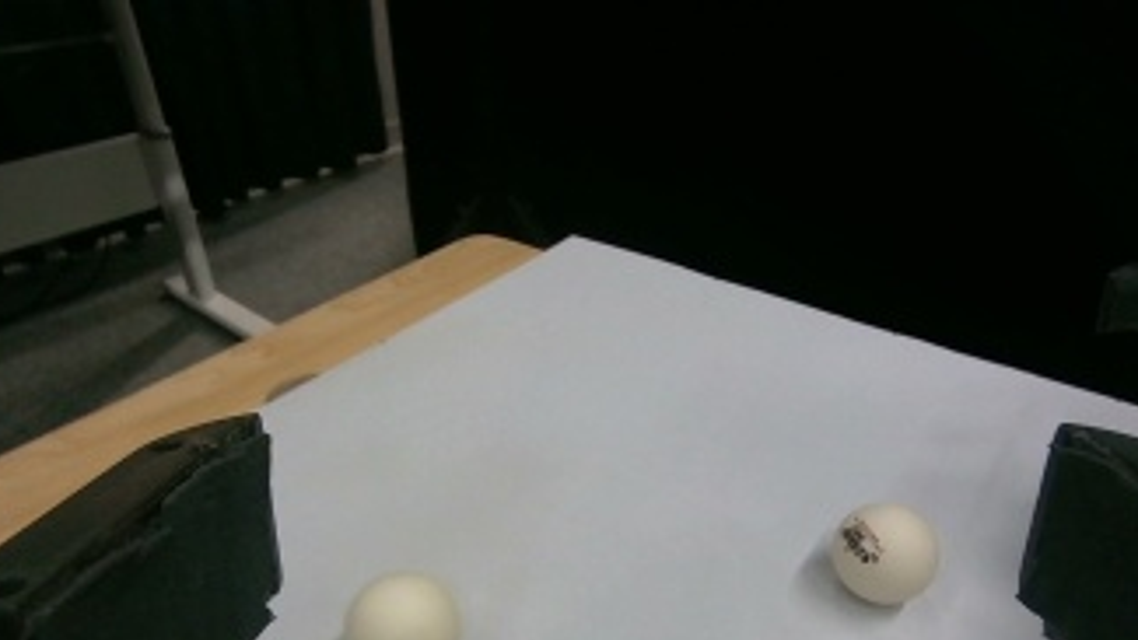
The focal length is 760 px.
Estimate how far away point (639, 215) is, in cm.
110.4
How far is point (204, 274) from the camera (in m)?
1.674
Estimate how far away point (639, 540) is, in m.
0.331
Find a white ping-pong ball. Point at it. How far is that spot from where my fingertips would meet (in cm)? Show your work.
Where the fingertips would meet: pixel (647, 464), depth ≈ 11.2 cm
White ping-pong ball: pixel (884, 547), depth ≈ 28.3 cm
Forward = object depth − fingertip depth = 28.3 − 11.2 = 17.1 cm
Right of the fingertips ≈ 10.5 cm
Down from the fingertips ≈ 4.2 cm
Distance = √(forward² + right² + down²) = √(17.1² + 10.5² + 4.2²) = 20.5 cm
